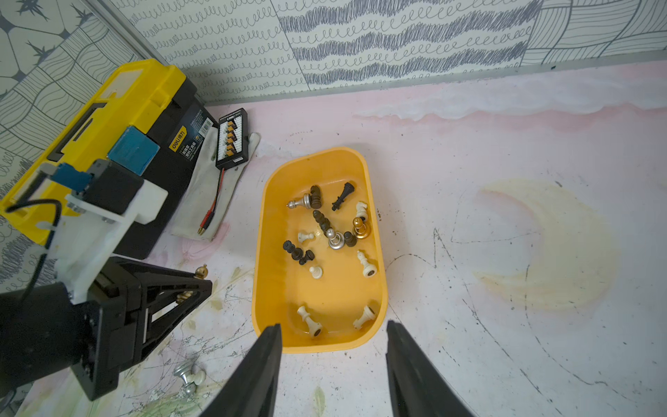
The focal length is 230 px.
Prompt: Question for the scene: gripper goes 680 millimeters ahead in its facing direction — is the dark pawn at (348,187) still beyond it? (Y/N)
Response: N.

Prompt: tool tip to the toppled silver pawn at (193,379), in tool frame
In mm, please.
Response: 194 millimeters left, 266 millimeters down and 126 millimeters forward.

Prompt: Tell me which way, left or right, the TCP should go for the dark pawn at (348,187).
Response: Right.

Prompt: Distance the end effector must still advance to come level with the small white pawn at (313,326)? In mm, please.
Response: Around 138 millimeters forward.

Prompt: Relative to the gripper, is the small white pawn at (313,326) on the left? (Y/N)
Response: Y.

